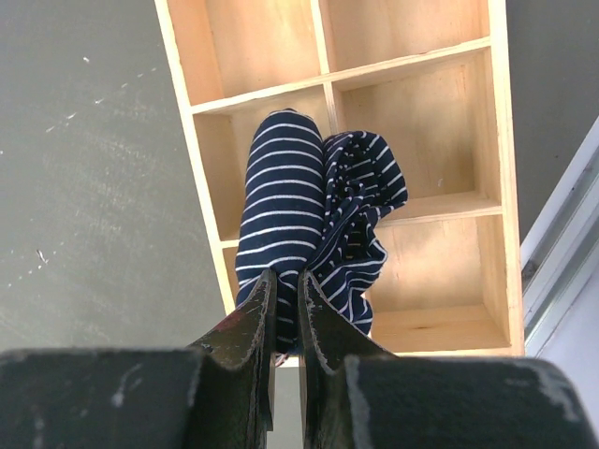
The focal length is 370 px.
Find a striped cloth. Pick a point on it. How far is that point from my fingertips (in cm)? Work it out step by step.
Where the fingertips would meet: pixel (290, 277), depth ≈ 14.9 cm
Striped cloth: pixel (319, 195), depth ≈ 14.6 cm
Forward = object depth - fingertip depth = 14.6 - 14.9 = -0.3 cm
Right of the fingertips ≈ 1.2 cm
Down from the fingertips ≈ -3.3 cm
Total distance = √(forward² + right² + down²) = √((-0.3)² + 1.2² + (-3.3)²) = 3.5 cm
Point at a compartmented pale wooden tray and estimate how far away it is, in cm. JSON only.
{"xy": [367, 72], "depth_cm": 17.0}
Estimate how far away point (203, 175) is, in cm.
19.9
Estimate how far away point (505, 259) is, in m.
0.176
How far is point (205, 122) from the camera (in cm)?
20.5
